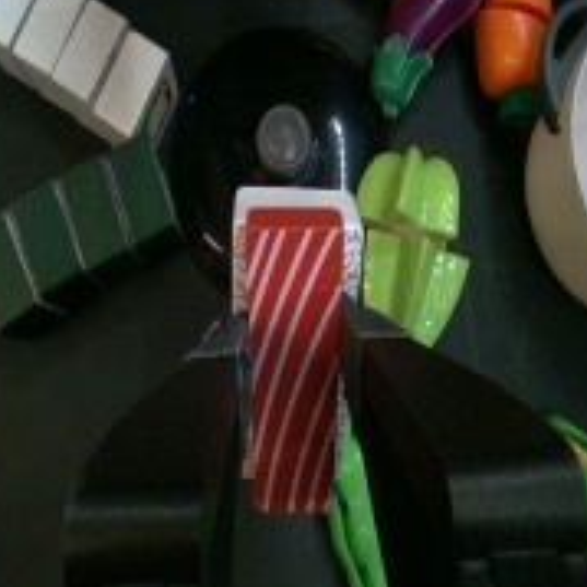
Input: Let me know the depth of the eggplant.
Output: 0.252 m.
